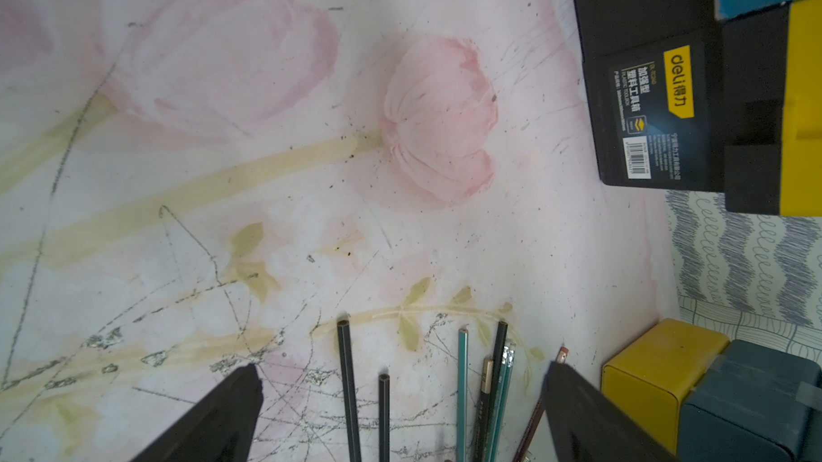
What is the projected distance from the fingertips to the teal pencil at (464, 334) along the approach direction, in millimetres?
109mm

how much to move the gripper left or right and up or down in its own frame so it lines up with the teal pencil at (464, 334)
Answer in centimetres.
Right by 5cm and down by 10cm

